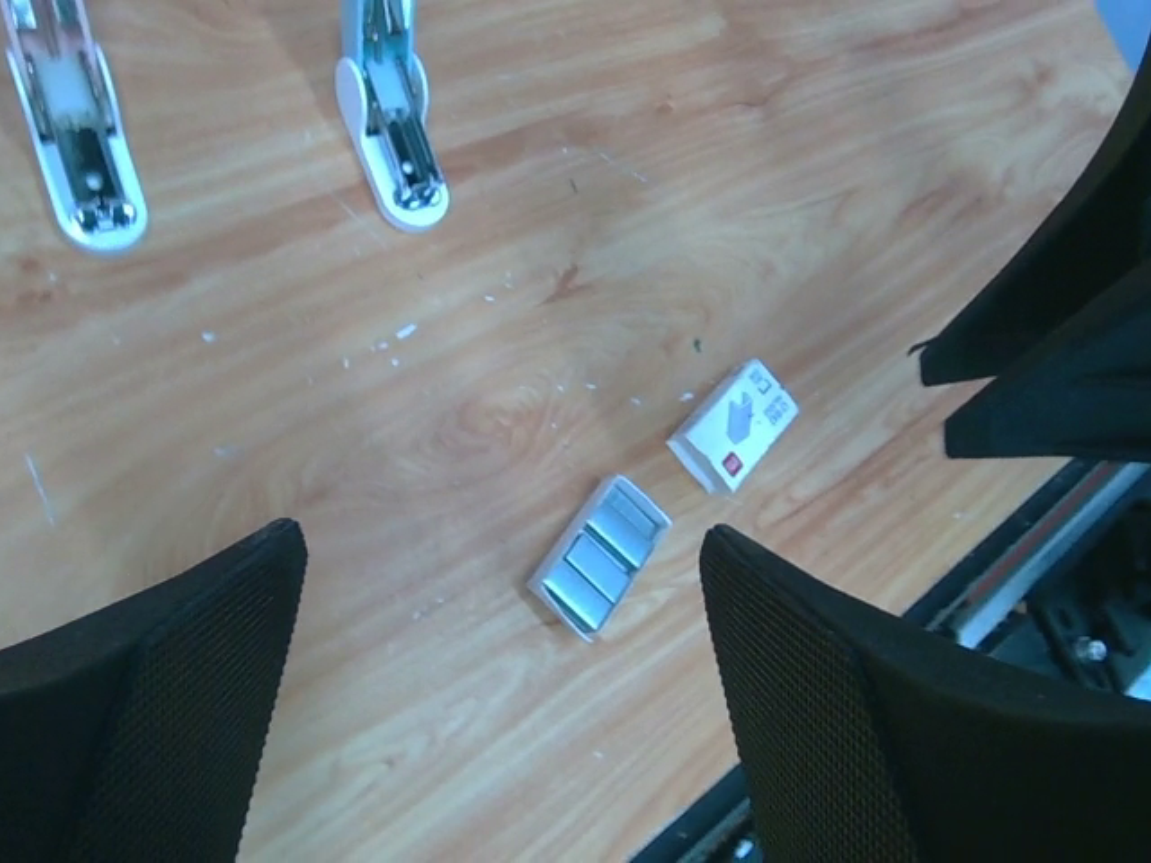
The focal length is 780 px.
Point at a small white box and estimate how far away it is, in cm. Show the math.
Location: (725, 439)
Endpoints: (705, 401), (764, 454)
Apparent size = √((764 − 705)² + (454 − 401)²) = 79 px
Actual size ≈ 3.4 cm
Distance = focal length × actual size / apparent size = 780 × 3.4 / 79 = 33.6 cm
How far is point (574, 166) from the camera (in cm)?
33.8
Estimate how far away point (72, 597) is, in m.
0.23
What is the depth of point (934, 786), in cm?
6.8
